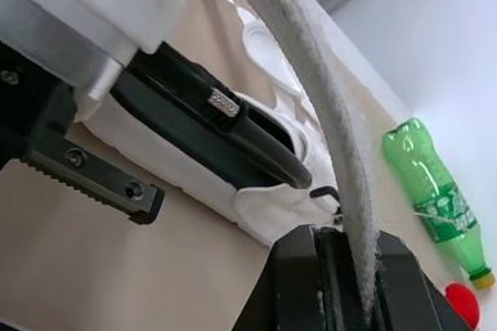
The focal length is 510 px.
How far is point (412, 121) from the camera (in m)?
0.667
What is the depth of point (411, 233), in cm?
61.9
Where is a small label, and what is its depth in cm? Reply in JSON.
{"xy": [448, 218], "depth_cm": 62.9}
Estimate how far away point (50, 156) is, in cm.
13.9
